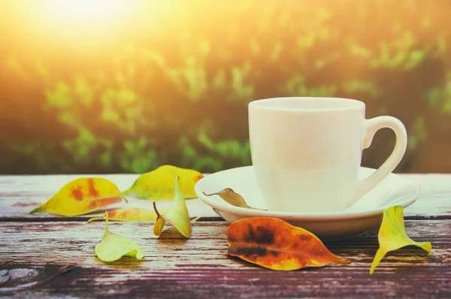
Can you tell whether the white coffee cup is broader than 0.06 m? True or false?
=> True
Can you tell whether the coffee cup handle is broader than 0.01 m? True or false?
=> True
How much distance lies between the autumn leaf at pixel x=276, y=244 and the saucer rim at pixel x=301, y=215, point to point? Reply in plain English.
=> Best guess: 0.022 m.
Find the depth of the cup rim at pixel x=281, y=107. Reply in plain English.
=> Close to 0.553 m.
Which would be longer on a tape measure, the cup rim at pixel x=281, y=107 or the saucer rim at pixel x=301, y=215? Reply in plain English.
=> The saucer rim, by longest dimension.
